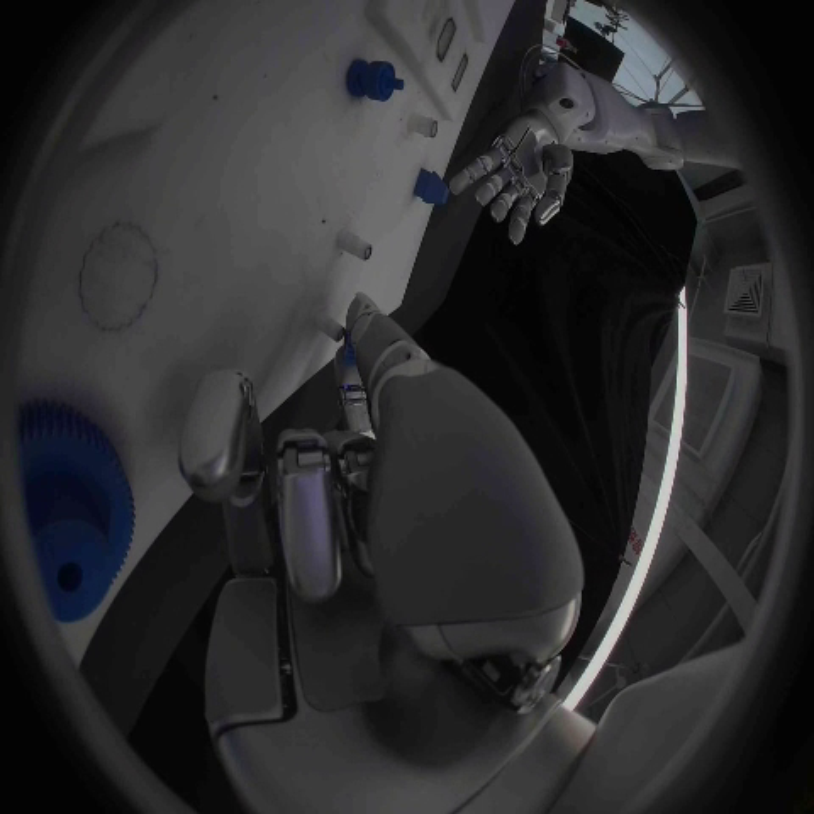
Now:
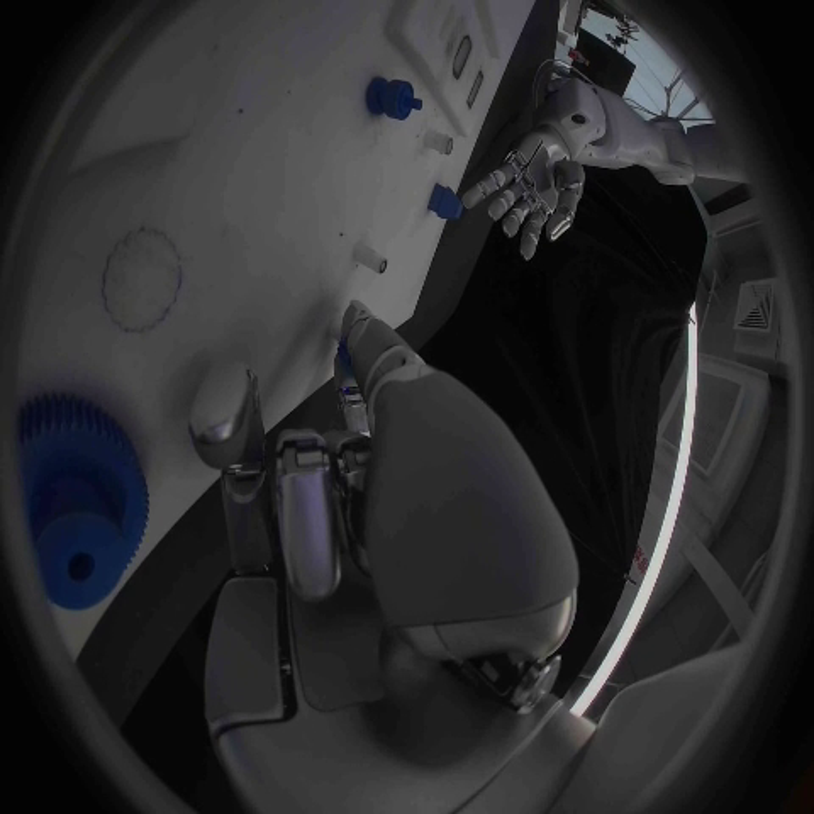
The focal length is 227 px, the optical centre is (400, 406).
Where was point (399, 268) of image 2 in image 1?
[386, 256]
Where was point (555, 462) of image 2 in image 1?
[549, 445]
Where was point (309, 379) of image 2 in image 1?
[297, 371]
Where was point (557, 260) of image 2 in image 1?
[546, 246]
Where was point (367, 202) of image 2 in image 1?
[350, 188]
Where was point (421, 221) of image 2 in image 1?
[407, 207]
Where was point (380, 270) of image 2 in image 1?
[365, 257]
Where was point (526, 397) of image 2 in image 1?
[519, 382]
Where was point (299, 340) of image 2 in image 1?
[285, 331]
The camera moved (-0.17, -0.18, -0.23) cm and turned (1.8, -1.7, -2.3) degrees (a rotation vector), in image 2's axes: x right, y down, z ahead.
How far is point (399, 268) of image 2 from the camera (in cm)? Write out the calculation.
Same point in image 1: (386, 256)
Lens distortion: too large to triangulate
Estimated depth: about 17.7 cm
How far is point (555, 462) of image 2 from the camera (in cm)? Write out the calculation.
Same point in image 1: (549, 445)
Lens distortion: too large to triangulate
Estimated depth: about 64.0 cm
